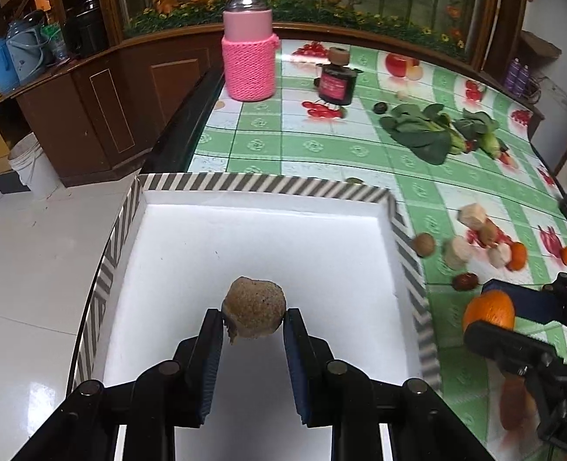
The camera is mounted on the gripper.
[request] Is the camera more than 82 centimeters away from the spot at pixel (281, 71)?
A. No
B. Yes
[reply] A.
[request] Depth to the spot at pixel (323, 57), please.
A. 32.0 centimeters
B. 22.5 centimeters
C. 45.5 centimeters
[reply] C.
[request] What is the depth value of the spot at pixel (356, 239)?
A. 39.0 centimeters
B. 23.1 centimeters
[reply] B.
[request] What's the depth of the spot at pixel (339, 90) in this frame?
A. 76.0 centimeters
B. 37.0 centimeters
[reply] B.
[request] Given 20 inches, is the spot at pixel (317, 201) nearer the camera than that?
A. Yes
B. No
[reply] A.
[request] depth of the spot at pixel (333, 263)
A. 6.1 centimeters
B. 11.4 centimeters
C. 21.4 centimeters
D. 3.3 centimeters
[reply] C.
